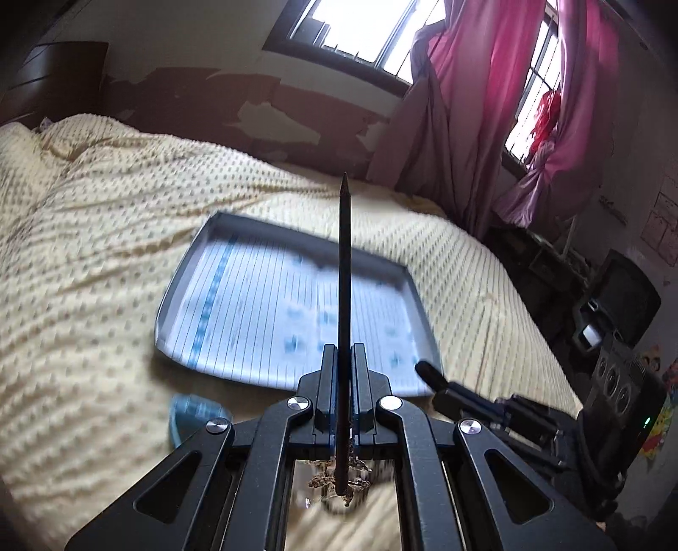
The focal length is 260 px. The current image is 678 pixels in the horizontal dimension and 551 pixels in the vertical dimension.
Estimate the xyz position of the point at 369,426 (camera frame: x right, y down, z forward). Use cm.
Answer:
(0.9, 4.3, 7.2)

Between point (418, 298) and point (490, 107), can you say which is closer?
point (418, 298)

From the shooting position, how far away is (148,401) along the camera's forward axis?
167mm

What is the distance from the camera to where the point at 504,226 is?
1.153 metres

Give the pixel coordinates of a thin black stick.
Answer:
[344, 254]

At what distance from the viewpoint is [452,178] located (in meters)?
1.040

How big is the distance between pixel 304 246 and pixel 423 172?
88.7cm

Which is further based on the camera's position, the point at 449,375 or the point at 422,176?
the point at 422,176

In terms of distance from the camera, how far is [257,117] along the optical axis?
0.881 m

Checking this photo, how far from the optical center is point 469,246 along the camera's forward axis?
0.691 metres

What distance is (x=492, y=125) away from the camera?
0.813 meters

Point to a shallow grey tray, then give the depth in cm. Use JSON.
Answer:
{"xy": [178, 271], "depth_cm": 25.9}

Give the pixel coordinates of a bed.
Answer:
[106,221]

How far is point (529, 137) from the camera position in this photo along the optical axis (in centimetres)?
101.6

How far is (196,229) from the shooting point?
0.355 meters

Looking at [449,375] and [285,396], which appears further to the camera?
[449,375]

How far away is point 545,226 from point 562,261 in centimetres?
32.6

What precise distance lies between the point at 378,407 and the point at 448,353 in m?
0.368

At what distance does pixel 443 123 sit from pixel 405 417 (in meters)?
1.196

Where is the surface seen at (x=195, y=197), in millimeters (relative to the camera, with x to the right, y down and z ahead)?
(-253, -154, 386)
